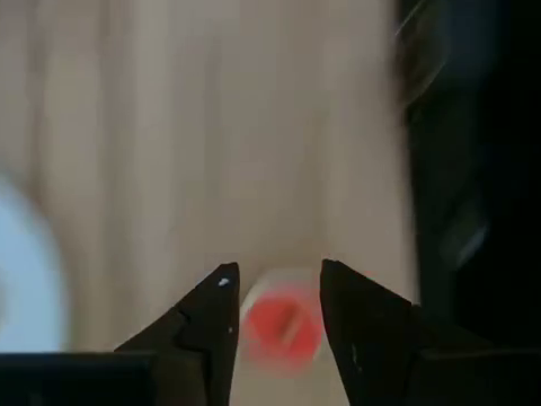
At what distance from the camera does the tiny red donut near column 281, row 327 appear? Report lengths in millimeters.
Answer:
199 millimeters
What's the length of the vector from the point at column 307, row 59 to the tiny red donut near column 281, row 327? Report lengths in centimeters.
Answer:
15.5 centimeters
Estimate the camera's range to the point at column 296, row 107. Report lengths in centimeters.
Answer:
21.9 centimeters
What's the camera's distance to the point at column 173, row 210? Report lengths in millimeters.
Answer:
219 millimeters
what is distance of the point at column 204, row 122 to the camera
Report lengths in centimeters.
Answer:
22.0 centimeters
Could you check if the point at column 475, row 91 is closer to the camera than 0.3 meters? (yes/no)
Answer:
yes
